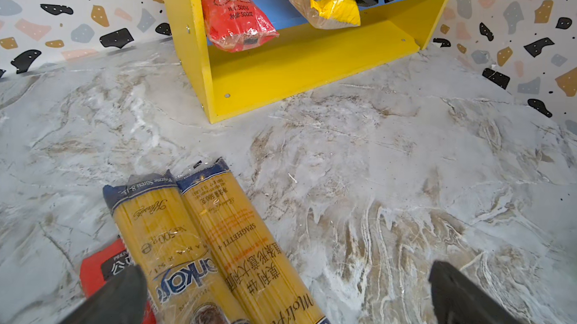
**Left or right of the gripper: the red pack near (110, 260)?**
left

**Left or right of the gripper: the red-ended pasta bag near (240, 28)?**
left

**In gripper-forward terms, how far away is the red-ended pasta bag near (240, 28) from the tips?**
roughly 26.3 centimeters

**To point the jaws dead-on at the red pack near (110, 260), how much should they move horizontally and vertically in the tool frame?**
left 17.8 centimeters and down 15.6 centimeters

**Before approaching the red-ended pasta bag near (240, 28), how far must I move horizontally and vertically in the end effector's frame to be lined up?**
left 5.1 centimeters and up 3.5 centimeters

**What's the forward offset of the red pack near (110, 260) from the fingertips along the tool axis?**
roughly 13.9 centimeters

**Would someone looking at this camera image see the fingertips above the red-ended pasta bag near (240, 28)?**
no

